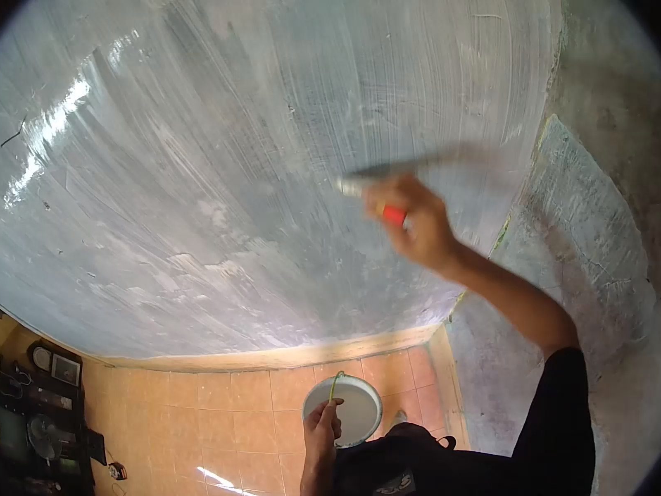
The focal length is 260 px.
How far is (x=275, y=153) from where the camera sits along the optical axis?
1.094 ft

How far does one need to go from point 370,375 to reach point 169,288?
127.9 cm

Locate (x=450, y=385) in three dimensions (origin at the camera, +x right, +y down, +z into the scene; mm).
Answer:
(633, 712, 1083)

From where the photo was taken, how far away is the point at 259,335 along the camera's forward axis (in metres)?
0.925

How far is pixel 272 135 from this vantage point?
309mm

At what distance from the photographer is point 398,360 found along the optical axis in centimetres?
142.8

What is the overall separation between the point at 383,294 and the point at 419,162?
475 mm

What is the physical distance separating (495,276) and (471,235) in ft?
1.042

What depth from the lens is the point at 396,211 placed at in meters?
0.239

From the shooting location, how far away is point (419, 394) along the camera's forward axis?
4.240ft

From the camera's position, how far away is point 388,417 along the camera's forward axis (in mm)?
1240

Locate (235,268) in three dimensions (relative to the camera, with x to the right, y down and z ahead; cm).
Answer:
(-21.4, 4.5, 54.4)

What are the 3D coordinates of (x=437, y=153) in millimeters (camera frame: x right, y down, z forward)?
(170, -150, 359)

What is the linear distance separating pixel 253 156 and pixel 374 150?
0.572 ft

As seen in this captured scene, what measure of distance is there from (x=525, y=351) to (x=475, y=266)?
0.455m

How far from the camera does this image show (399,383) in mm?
1346

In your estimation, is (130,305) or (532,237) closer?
(532,237)

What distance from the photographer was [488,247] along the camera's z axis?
59.9 centimetres

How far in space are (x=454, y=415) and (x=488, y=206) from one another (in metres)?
1.159
